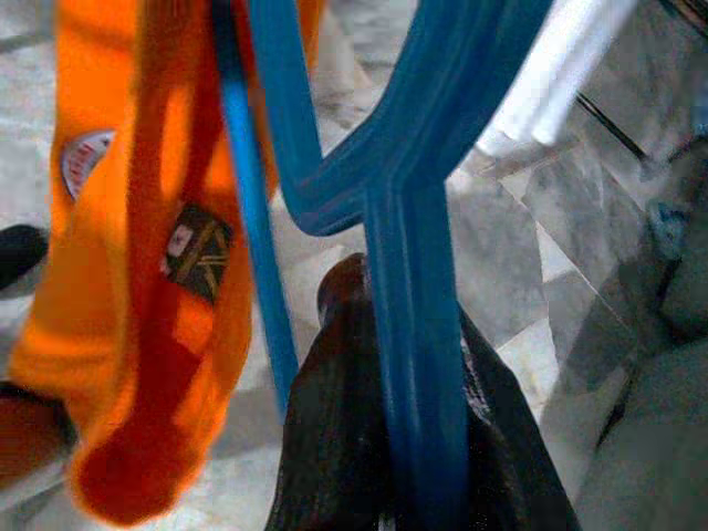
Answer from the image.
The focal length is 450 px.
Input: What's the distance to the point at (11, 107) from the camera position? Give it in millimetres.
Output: Roughly 706 mm
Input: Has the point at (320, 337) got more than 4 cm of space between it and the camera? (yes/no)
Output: Yes
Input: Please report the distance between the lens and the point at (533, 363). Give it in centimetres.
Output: Roughly 86.6 cm
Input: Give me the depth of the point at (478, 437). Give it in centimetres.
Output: Roughly 6.0 cm
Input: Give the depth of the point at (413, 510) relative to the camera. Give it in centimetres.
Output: Roughly 5.9 cm
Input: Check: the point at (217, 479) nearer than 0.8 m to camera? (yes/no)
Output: Yes
